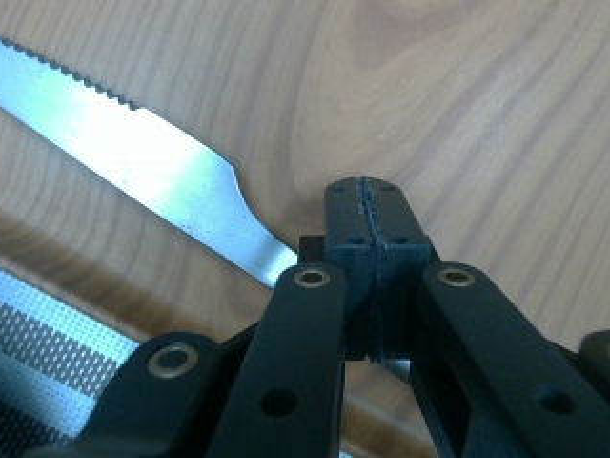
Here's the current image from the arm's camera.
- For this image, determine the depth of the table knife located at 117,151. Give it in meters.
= 0.107
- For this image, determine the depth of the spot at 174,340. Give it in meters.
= 0.064
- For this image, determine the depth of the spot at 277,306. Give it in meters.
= 0.068
